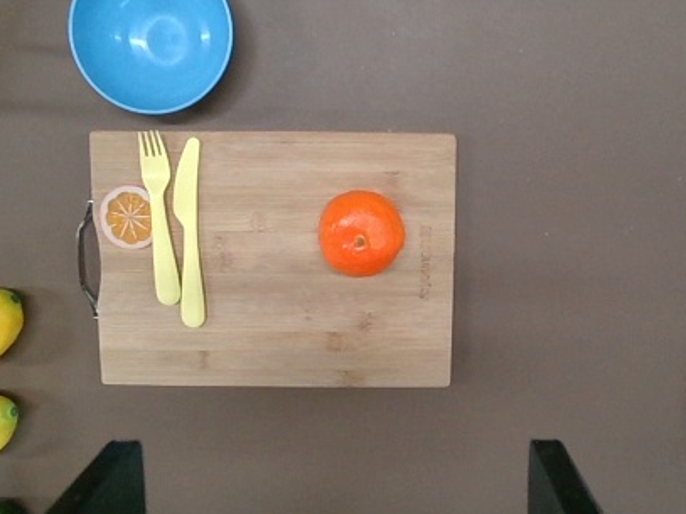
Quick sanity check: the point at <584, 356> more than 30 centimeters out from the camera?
Yes

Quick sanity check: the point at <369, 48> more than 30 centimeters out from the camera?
Yes

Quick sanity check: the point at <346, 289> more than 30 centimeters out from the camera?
Yes

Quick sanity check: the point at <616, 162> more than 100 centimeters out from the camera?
No

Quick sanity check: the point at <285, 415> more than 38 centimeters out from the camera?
Yes

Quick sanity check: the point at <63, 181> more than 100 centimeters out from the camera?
No

